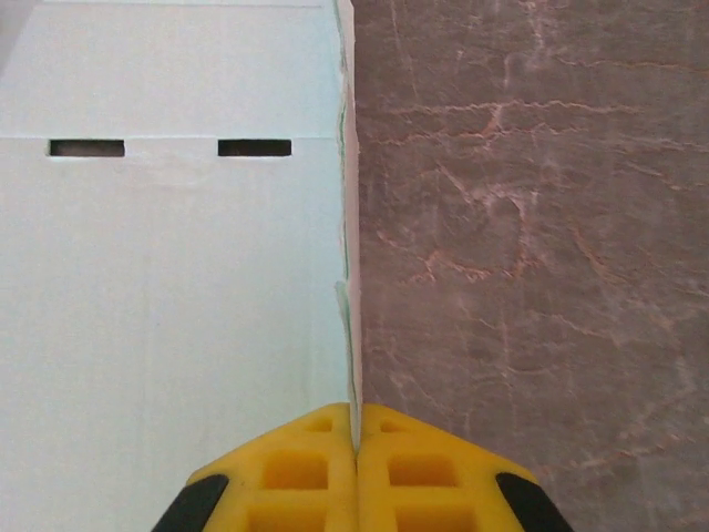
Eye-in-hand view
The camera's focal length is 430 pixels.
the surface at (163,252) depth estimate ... 116 mm.
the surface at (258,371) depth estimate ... 115 mm.
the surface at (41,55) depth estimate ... 116 mm.
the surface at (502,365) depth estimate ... 139 mm.
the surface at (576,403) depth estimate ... 143 mm.
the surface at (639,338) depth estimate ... 151 mm.
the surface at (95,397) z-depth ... 111 mm.
